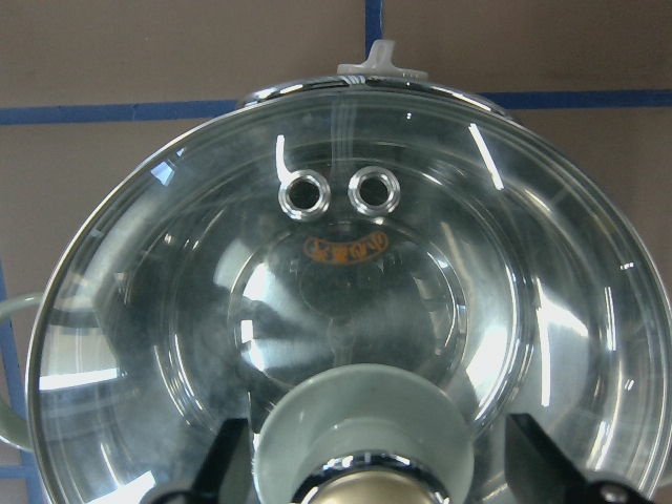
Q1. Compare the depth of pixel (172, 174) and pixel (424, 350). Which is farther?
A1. pixel (424, 350)

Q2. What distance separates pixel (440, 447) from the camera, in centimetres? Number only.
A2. 14.4

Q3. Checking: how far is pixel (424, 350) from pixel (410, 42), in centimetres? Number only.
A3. 17.6

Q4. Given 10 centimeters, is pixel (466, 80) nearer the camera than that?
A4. no

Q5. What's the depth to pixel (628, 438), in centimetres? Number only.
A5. 18.2

